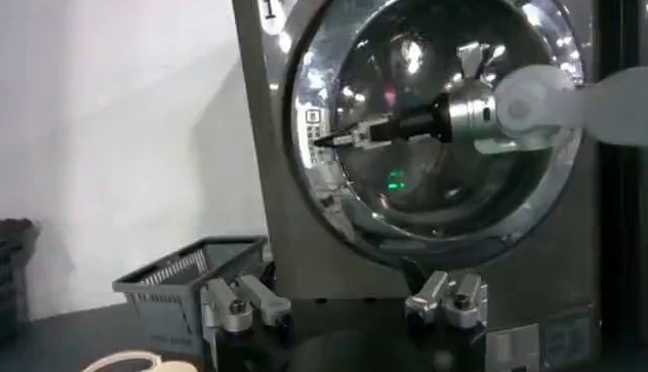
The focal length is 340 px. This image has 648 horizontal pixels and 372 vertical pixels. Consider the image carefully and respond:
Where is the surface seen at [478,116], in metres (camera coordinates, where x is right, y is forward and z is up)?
(0.193, 0.422, 0.087)

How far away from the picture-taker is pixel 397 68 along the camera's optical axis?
2.089ft

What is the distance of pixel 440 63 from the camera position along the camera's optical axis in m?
0.635

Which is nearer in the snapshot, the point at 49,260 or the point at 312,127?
the point at 312,127

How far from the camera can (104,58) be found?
1241mm

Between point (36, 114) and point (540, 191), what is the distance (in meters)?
1.597

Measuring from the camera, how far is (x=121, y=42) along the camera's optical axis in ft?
4.071

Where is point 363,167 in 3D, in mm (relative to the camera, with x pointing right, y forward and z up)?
(73, 628, 34)

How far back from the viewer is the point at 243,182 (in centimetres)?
128.5

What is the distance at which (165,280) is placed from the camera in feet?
3.257

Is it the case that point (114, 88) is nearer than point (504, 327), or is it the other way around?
point (504, 327)

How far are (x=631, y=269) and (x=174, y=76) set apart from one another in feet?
4.678

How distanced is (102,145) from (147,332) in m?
0.747

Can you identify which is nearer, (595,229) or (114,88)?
(595,229)

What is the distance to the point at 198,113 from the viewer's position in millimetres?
1268

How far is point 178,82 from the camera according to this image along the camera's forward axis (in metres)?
1.259

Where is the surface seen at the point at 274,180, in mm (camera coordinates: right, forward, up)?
(-90, 618, 9)

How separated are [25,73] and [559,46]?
1.633 meters

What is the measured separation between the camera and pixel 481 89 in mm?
425

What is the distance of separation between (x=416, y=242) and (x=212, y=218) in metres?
0.913

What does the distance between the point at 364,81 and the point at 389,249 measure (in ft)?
1.028
